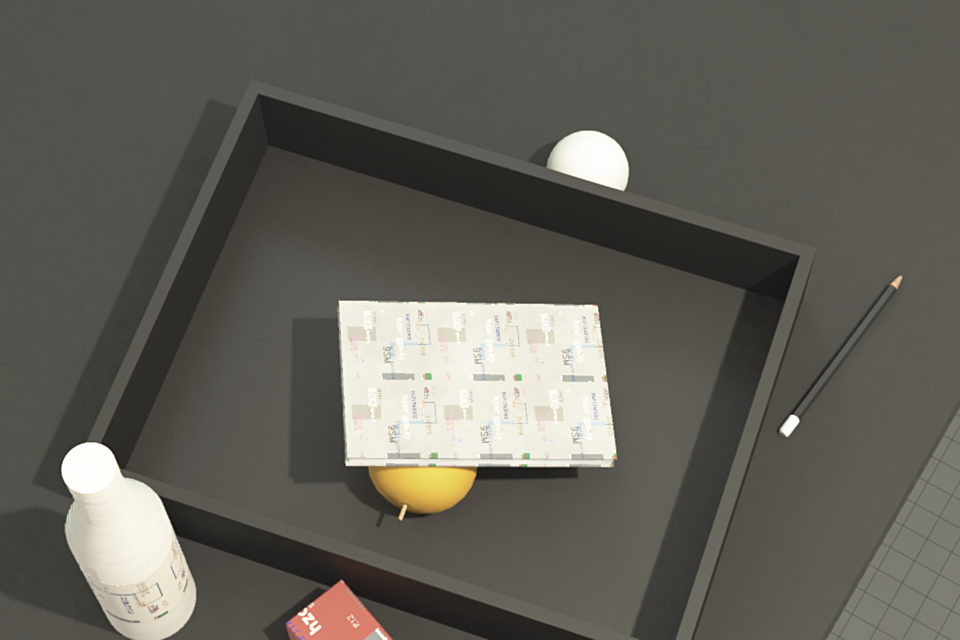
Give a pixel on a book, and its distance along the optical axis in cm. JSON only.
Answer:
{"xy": [474, 385], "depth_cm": 145.1}

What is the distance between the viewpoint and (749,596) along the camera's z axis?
4.810 ft

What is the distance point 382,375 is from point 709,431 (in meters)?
0.229

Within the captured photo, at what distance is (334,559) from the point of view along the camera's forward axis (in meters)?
1.415

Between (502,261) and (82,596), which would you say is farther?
(502,261)

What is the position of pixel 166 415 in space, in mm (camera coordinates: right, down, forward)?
(-211, 64, 1523)

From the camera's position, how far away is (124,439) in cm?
148.5

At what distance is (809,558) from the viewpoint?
147.6 centimetres

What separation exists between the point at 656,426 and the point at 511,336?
0.396 feet

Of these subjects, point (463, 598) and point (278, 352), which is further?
point (278, 352)

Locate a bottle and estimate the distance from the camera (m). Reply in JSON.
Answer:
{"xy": [126, 547], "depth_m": 1.321}

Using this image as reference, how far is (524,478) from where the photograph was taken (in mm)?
1500

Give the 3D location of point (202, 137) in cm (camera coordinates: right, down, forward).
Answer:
(-19.8, -13.0, 161.6)

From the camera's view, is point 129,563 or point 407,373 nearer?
point 129,563

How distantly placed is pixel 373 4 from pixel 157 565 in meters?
0.499

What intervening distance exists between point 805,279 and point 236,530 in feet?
1.319

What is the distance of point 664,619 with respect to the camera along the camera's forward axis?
57.37 inches

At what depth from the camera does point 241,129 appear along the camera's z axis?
153.2 cm

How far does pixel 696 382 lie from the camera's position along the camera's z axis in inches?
60.11
